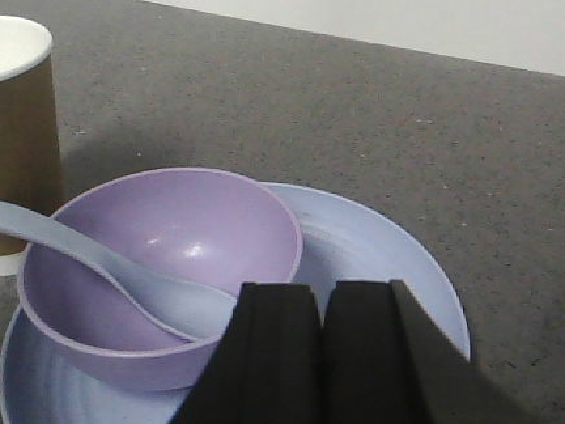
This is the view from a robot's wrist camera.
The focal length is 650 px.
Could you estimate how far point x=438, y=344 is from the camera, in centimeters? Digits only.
9
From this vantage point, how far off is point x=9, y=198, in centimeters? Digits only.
36
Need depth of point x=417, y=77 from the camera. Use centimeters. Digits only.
61
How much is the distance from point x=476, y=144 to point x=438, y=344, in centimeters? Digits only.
45
